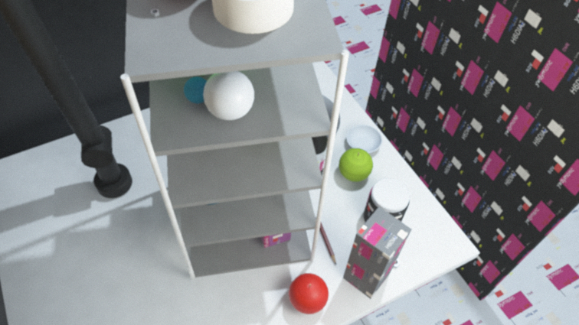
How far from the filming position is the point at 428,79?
146.7 centimetres

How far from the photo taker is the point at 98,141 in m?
1.011

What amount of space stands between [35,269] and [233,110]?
2.219 feet

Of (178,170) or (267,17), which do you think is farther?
(178,170)

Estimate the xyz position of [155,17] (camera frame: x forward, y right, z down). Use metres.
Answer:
(0.620, -0.172, -0.188)

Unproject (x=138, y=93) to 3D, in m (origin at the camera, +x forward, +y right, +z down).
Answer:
(1.345, -0.424, -0.193)

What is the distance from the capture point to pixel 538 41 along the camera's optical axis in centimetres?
107.4

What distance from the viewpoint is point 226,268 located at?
1044 millimetres

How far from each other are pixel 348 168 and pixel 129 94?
670 mm

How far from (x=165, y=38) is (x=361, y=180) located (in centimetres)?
68.7

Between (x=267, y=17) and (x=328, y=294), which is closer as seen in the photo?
(x=267, y=17)

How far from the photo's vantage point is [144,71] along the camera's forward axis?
561mm

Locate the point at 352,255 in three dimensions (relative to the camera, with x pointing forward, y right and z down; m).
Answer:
(0.950, 0.123, 0.182)

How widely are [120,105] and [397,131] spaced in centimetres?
94.5

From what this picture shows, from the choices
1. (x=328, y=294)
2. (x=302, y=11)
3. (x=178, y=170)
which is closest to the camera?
(x=302, y=11)

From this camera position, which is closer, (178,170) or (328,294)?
(178,170)

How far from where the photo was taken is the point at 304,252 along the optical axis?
3.517ft

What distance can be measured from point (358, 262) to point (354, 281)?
0.087 m

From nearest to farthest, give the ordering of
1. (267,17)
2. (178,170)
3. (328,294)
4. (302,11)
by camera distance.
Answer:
(267,17)
(302,11)
(178,170)
(328,294)

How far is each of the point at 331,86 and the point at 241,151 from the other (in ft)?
1.957

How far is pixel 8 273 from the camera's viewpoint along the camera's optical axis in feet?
3.386

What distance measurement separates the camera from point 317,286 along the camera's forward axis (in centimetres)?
96.2

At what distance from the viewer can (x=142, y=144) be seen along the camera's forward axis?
1.247 m
